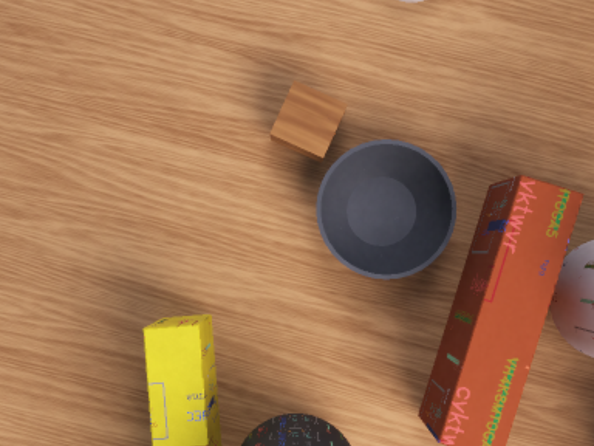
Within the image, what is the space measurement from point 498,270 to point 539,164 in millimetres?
128

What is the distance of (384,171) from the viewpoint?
66.4 centimetres

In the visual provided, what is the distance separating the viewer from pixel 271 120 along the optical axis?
67.2 cm

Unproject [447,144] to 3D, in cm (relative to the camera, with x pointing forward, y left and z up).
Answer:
(67.2, -10.6, 5.5)

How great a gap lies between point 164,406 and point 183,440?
0.078 feet

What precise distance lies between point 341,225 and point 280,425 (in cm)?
14.3

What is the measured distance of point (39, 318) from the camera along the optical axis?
668 millimetres

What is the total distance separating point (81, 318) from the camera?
668mm

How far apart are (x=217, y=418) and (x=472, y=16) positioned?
0.332 meters

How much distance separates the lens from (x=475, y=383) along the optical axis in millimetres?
573

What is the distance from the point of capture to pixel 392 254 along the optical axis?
660 millimetres

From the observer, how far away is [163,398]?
1.893 ft

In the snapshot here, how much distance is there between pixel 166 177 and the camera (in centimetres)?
67.1

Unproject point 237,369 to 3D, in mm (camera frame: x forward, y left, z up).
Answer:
(668, 42, -103)

